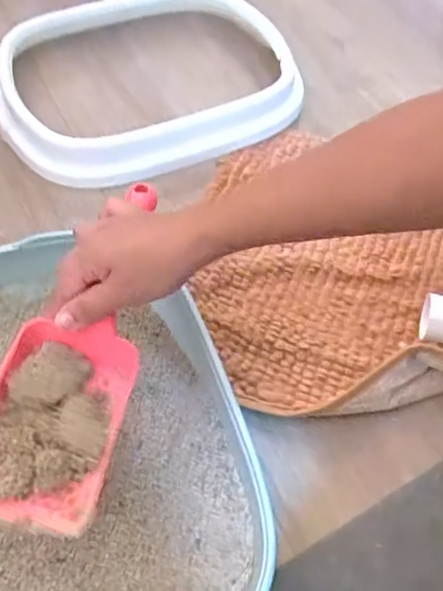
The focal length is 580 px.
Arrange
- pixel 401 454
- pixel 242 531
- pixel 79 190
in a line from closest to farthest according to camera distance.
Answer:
pixel 242 531 → pixel 401 454 → pixel 79 190

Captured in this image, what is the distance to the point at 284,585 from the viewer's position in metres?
0.460

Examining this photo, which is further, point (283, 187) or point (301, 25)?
point (301, 25)

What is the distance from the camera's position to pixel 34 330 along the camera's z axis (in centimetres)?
41.9

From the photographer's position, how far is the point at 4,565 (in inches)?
18.00

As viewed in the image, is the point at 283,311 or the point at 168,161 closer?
the point at 283,311

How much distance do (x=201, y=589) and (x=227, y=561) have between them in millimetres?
28

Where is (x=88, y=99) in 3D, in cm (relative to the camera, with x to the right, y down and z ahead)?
(-17.3, -25.6, 75.2)

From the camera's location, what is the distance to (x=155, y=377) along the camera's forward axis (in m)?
0.540

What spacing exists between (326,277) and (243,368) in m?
0.139

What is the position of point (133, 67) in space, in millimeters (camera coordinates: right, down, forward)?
(-121, -314, 789)

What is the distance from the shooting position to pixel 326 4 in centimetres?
87.0

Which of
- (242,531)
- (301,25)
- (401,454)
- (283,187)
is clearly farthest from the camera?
(301,25)

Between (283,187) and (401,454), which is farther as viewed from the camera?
(401,454)

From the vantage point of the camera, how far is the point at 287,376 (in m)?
0.561

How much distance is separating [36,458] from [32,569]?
0.139 meters

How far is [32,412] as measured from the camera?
1.298 ft

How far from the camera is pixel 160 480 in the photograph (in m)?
0.496

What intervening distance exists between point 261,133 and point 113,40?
274mm

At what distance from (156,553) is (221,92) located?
59.4 centimetres

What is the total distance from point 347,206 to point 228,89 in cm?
53.6

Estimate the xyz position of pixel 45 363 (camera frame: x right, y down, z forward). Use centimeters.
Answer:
(-12.3, 4.7, 40.9)

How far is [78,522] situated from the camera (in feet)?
1.194
